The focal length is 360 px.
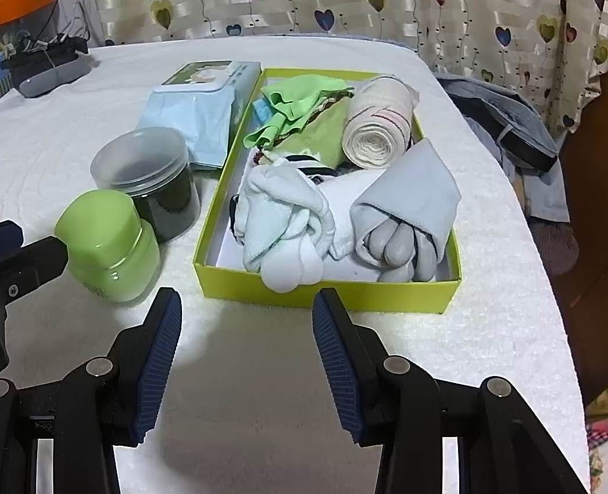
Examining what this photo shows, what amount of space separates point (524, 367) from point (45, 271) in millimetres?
260

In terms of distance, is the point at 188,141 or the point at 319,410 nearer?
the point at 319,410

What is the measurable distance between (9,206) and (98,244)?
206mm

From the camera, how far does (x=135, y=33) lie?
611 millimetres

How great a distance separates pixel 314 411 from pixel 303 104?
0.22 meters

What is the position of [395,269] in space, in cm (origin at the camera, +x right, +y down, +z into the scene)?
(5.2, 1.3, 19.8)

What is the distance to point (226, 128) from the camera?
0.846ft

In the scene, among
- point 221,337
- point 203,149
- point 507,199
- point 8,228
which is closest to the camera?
point 8,228

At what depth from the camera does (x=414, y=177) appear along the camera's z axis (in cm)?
19.9

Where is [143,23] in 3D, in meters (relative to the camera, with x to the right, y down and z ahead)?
(-0.336, -0.487, 0.612)

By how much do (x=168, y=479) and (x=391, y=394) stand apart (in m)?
0.13

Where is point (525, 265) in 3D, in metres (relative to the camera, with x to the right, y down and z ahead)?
(0.168, 0.019, 0.233)

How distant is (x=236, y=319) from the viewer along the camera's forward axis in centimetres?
20.5

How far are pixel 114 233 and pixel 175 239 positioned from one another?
0.242 feet

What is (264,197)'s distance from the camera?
0.18 m

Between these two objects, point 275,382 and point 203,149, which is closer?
point 275,382

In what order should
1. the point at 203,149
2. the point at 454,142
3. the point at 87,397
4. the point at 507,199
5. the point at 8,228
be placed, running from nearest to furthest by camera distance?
the point at 87,397 < the point at 8,228 < the point at 203,149 < the point at 507,199 < the point at 454,142

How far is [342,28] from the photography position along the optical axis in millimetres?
667

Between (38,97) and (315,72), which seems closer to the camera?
(315,72)

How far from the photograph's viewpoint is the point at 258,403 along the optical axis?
173 millimetres

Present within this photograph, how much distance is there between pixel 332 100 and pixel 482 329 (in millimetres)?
210

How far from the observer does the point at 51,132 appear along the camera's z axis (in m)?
0.35

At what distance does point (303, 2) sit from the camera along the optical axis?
63.7 centimetres
